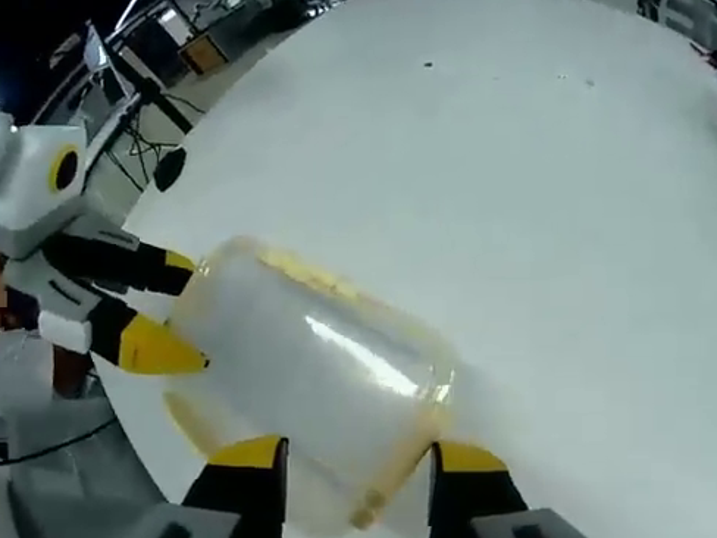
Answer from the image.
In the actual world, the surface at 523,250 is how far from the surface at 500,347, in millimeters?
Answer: 71 millimeters
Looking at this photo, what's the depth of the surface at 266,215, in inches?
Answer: 12.3 inches
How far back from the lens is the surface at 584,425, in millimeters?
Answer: 131 millimeters
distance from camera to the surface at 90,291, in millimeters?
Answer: 119 millimeters
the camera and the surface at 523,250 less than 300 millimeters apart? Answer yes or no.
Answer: yes
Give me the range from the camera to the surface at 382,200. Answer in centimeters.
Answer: 26.2 centimeters
